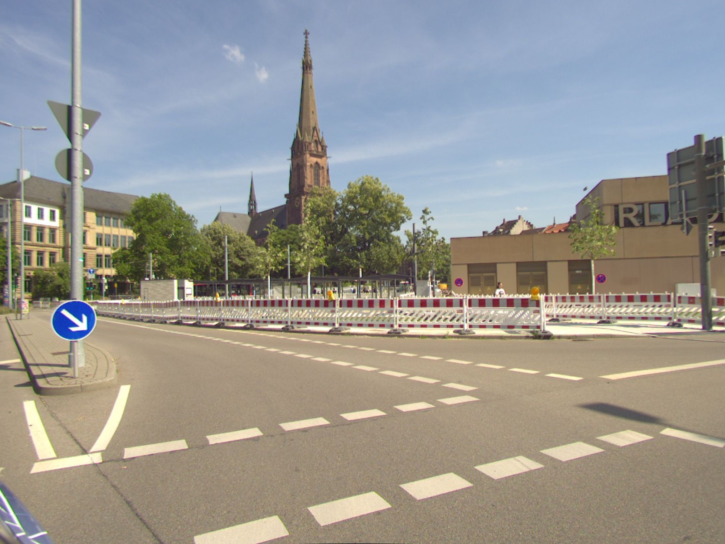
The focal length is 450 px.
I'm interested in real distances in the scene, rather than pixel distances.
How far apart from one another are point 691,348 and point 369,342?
7133 mm

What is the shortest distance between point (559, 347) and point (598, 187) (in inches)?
866

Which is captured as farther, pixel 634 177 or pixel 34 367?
pixel 634 177

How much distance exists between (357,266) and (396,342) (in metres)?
62.2

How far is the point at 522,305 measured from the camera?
1302cm

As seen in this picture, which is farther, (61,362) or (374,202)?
(374,202)

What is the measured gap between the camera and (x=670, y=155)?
16.0 m

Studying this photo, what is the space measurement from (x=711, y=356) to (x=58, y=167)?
40.2 ft

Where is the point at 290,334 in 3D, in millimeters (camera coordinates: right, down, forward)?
(-2422, 2023, 15168)

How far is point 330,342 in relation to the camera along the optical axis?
1214 centimetres

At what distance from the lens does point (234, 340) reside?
12982 millimetres

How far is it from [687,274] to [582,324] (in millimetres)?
14582

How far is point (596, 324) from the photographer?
15648 mm

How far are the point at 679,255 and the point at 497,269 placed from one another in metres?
10.00

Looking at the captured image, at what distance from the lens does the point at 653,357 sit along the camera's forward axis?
27.0 feet

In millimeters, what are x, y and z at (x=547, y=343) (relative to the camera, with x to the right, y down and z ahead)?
(4530, 1704, 11113)

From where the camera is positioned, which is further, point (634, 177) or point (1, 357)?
point (634, 177)

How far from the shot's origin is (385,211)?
79.2 meters

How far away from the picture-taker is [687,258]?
1019 inches

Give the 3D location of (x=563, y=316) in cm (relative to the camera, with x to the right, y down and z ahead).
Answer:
(814, 174, 1842)

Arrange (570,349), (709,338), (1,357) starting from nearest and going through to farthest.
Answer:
1. (570,349)
2. (1,357)
3. (709,338)

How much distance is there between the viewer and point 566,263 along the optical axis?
27619 mm

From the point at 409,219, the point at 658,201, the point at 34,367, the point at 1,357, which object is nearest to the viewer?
the point at 34,367
